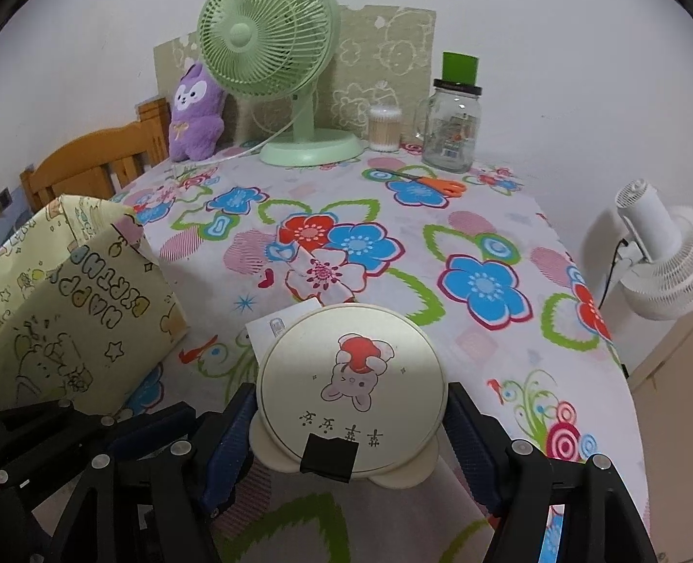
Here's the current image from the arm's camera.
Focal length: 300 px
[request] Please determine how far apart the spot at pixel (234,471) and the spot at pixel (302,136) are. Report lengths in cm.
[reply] 47.2 centimeters
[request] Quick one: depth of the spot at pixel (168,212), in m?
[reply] 0.328 meters
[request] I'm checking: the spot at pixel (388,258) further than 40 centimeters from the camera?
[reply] no
